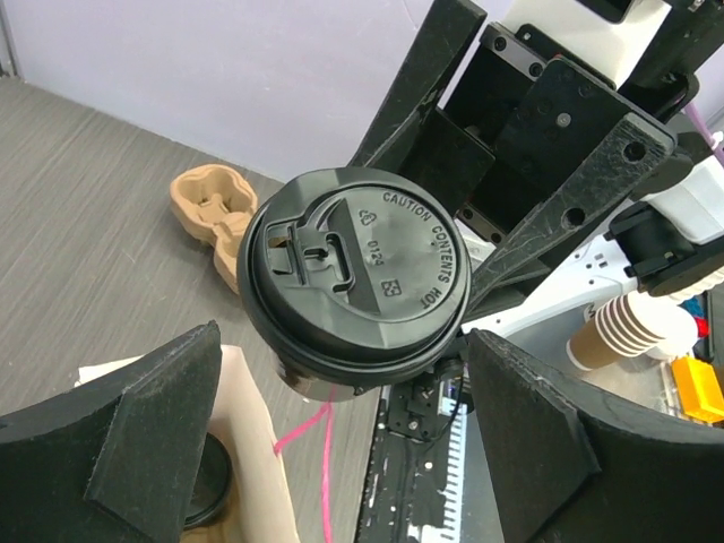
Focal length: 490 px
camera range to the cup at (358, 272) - 17 centimetres
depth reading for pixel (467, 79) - 24 centimetres
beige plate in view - No
